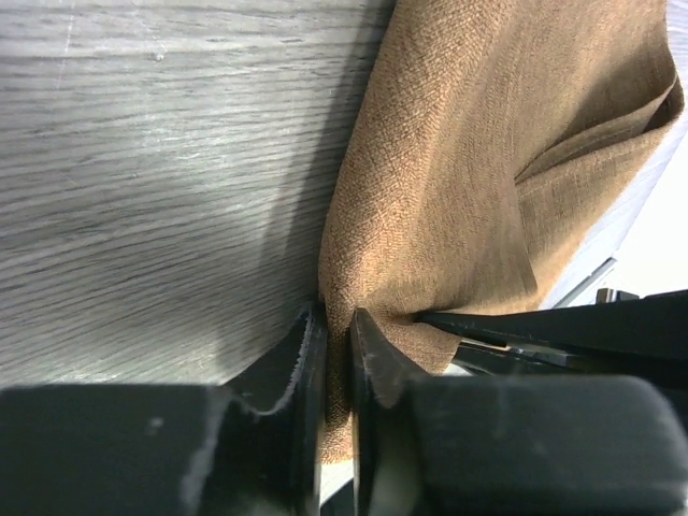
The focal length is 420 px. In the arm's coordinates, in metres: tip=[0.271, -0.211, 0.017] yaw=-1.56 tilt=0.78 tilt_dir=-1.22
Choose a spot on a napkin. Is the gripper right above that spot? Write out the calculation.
Napkin: pixel (461, 161)
Where the gripper would land: (323, 302)
Gap right in the image ≈ 0.066 m
Gap up in the image ≈ 0.037 m
Image right, in the arm's axes = (cos(yaw), sin(yaw)) = (cos(-1.56), sin(-1.56)) = (0.011, -1.000)
Image up, in the arm's axes = (-sin(yaw), cos(yaw)) = (1.000, 0.011)
Move = gap right × image right + gap up × image up = 0.066 × (0.011, -1.000) + 0.037 × (1.000, 0.011) = (0.038, -0.066) m
New position = tip + move = (0.271, -0.211) + (0.038, -0.066) = (0.309, -0.277) m
Distance to move = √(0.038² + (-0.066)²) = 0.076 m
Lined up (within 0.02 m)? 0.076 ≥ 0.02, so no
